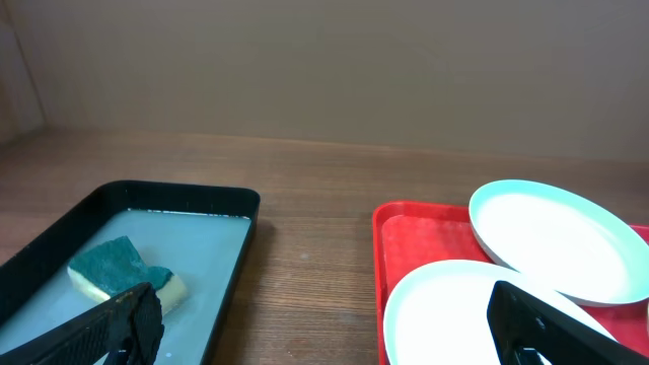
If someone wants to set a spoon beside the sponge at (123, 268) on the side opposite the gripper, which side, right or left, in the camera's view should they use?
left
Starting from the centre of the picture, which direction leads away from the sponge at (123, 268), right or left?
right
